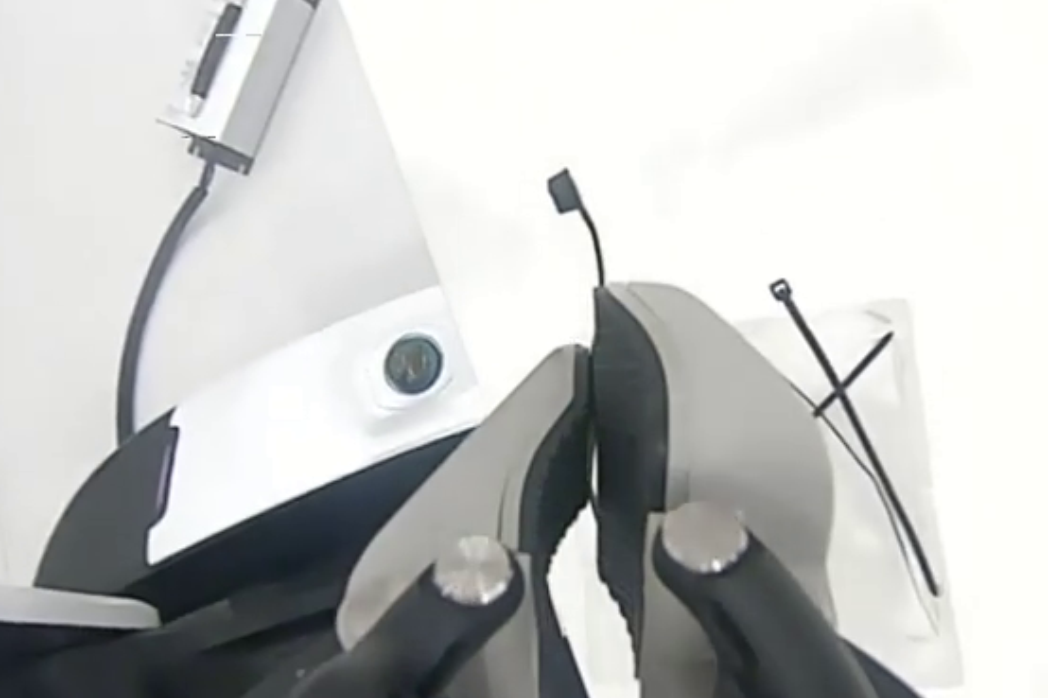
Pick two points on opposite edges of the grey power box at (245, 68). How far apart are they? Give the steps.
Physical size ≈ 13.9 cm
Opposite edges: (194, 47), (282, 84)
Size in the image = √((282 - 194)² + (84 - 47)²) = 95 px
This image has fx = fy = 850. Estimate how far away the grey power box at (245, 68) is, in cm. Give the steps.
Depth = focal length · physical size / size in the image = 850 · 13.9 / 95 = 124.4 cm
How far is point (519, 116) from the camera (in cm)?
30.5
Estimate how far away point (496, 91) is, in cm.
31.0
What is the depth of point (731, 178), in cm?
27.4
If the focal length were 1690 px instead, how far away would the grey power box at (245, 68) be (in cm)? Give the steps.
Depth = focal length · physical size / size in the image = 1690 · 13.9 / 95 = 247.3 cm
